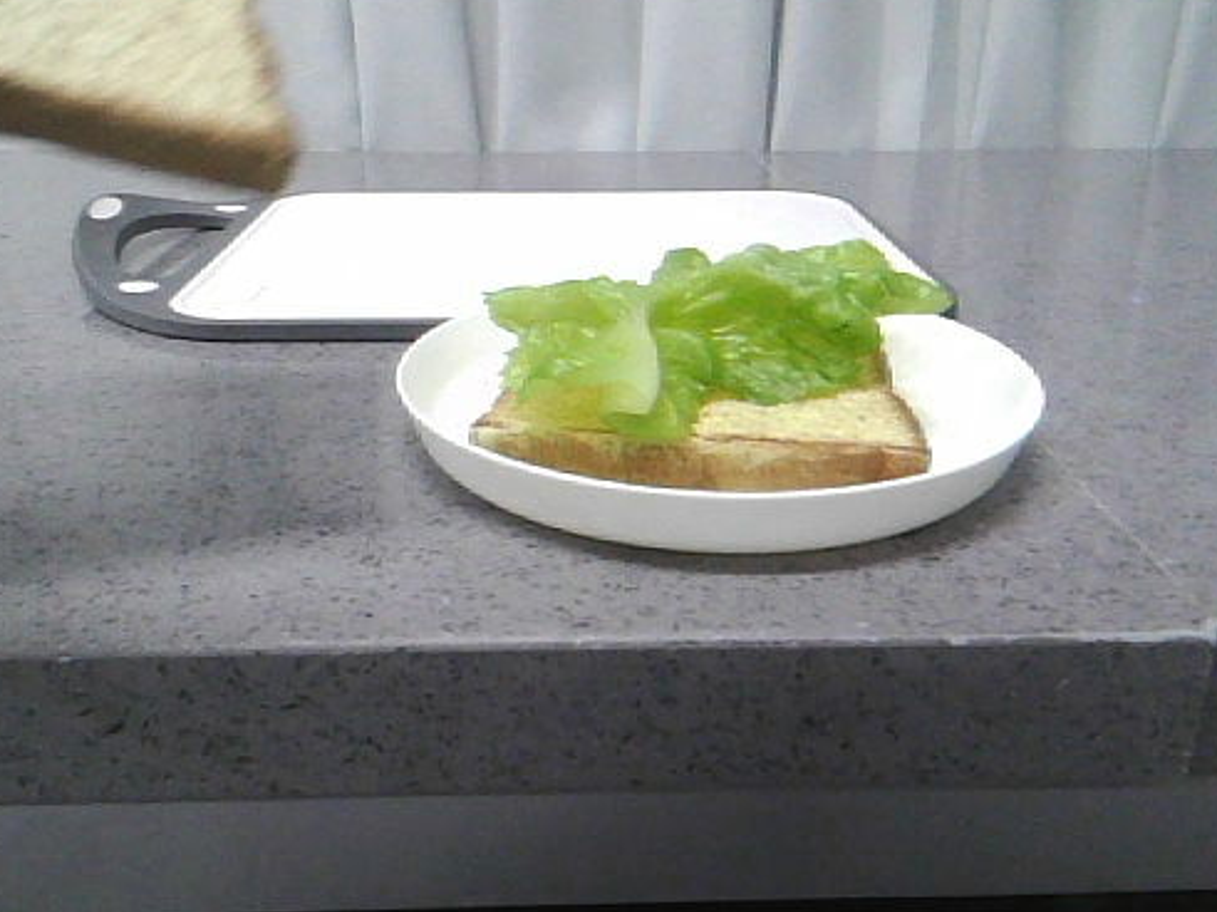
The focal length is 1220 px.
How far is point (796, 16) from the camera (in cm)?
81.4
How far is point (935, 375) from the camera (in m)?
0.392
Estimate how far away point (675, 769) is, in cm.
27.3
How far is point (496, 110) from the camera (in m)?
0.851
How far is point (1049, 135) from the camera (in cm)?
85.7
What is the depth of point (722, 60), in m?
0.820
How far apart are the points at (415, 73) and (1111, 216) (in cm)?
51.4
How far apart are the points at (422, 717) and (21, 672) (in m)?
0.085
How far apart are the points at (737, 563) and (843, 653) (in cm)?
3.6
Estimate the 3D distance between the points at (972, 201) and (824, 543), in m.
0.663
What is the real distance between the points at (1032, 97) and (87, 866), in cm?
77.6
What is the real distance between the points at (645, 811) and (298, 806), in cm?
8.5
